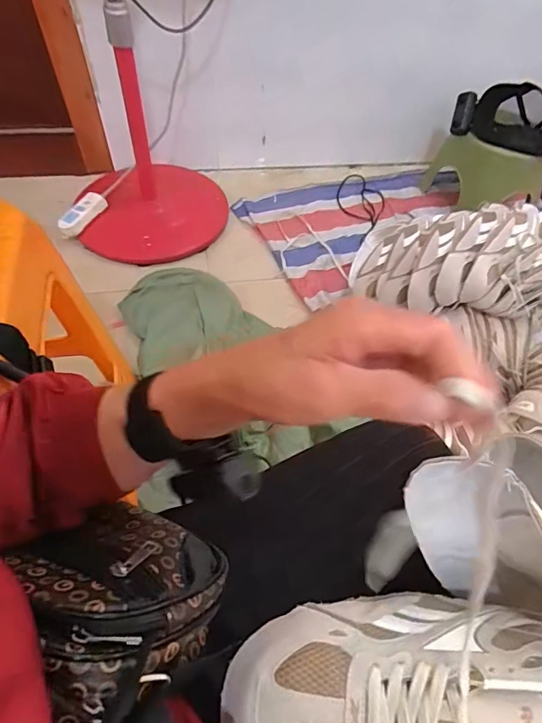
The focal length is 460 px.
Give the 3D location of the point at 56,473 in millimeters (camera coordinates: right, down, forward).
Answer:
(-143, 74, 319)

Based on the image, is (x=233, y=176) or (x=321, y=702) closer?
(x=321, y=702)

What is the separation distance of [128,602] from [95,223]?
1.23 meters

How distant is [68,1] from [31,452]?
155.6cm

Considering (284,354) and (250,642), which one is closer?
(284,354)

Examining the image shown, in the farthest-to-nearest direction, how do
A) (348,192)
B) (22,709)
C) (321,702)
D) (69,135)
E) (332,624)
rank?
(69,135) → (348,192) → (332,624) → (321,702) → (22,709)

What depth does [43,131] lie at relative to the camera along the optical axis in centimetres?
188.0

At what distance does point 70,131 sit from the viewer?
5.918 ft

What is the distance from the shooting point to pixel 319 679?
317mm

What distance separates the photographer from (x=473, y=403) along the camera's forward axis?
0.647 ft

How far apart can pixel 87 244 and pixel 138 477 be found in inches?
44.04

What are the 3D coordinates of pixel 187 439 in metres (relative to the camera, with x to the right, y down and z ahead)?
(-0.051, 0.047, 0.291)

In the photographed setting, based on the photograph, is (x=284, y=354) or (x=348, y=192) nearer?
(x=284, y=354)

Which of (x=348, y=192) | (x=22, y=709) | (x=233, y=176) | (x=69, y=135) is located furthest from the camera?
(x=69, y=135)

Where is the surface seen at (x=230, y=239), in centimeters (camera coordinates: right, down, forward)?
(-11.8, -36.2, 133.4)

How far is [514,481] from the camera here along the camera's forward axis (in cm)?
31.7

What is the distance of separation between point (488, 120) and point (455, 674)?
1278 mm

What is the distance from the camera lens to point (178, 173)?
1.55 m

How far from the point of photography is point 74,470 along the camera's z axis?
1.060 ft

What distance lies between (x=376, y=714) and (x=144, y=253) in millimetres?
1126

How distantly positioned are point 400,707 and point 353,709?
31 millimetres

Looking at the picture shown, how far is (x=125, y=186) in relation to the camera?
52.91 inches

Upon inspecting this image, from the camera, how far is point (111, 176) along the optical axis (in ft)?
4.62
